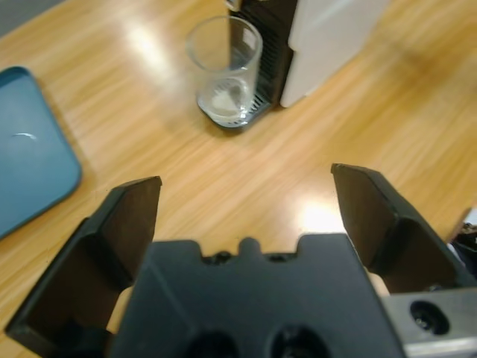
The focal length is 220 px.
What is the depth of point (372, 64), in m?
0.35
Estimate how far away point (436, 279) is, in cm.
6.3
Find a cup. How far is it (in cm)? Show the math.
Pixel: (224, 45)
Opposite edges: (195, 65), (256, 76)
Size in the image = sqrt((256 - 195)^2 + (76 - 65)^2) = 62 px
True size: about 6.3 cm
Distance from the camera = focal length * true size / size in the image = 220 * 6.3 / 62 = 22.4 cm
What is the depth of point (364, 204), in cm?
9.2
